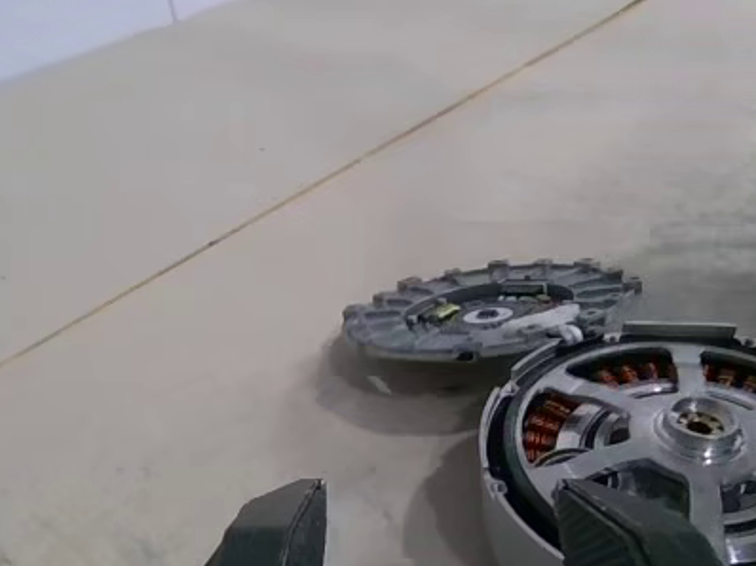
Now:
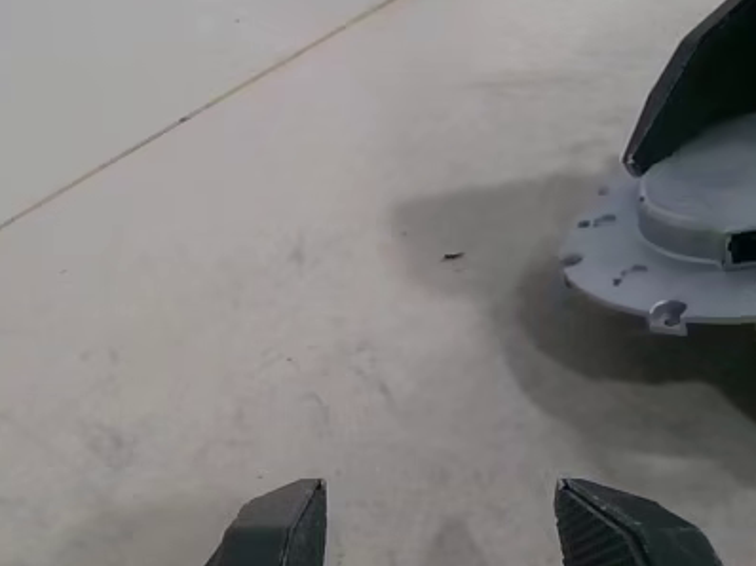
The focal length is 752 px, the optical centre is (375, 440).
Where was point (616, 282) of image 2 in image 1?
moved
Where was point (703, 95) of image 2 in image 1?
moved
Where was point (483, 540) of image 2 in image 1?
out of view
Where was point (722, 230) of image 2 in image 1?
moved
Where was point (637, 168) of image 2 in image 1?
moved
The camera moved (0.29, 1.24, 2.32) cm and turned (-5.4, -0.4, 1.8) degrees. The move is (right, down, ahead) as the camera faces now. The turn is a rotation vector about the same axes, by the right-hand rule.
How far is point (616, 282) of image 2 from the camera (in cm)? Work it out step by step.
In image 1: it moved, so can't triangulate
Estimated depth ≈ 15.3 cm
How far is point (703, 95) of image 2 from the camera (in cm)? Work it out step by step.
In image 1: it moved, so can't triangulate
Estimated depth ≈ 17.4 cm
